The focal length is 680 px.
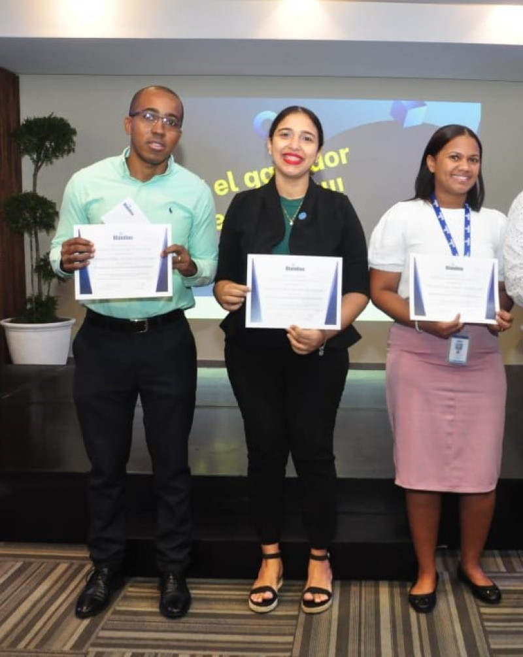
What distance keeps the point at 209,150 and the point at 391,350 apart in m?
3.92

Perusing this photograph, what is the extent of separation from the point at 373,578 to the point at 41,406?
7.36 ft

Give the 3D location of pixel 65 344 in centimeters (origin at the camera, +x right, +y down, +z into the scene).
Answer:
(-163, 14, 560)

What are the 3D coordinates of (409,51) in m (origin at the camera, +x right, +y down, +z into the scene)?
(1.08, -2.01, 4.91)

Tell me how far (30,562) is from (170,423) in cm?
93

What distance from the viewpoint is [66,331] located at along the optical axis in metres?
5.62

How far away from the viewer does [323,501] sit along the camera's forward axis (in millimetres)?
2135

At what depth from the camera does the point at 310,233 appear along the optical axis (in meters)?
1.98

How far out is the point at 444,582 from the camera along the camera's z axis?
7.73 feet

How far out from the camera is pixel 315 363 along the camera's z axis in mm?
2035

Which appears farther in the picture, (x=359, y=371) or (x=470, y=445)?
(x=359, y=371)

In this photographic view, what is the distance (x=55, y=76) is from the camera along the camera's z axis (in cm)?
572

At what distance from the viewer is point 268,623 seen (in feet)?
7.00

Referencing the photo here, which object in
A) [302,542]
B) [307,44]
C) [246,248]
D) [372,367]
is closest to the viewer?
[246,248]

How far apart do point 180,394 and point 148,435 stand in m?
0.18

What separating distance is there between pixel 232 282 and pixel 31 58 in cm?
413

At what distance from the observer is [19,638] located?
2070 mm

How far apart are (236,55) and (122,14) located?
2.85 feet

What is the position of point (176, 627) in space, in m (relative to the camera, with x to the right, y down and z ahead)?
(-0.27, 0.93, 2.11)

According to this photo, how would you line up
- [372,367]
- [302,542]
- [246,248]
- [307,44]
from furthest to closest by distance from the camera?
[372,367], [307,44], [302,542], [246,248]

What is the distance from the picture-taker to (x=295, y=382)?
2.05 m

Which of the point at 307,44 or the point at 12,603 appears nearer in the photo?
the point at 12,603

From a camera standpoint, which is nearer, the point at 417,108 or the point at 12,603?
the point at 12,603
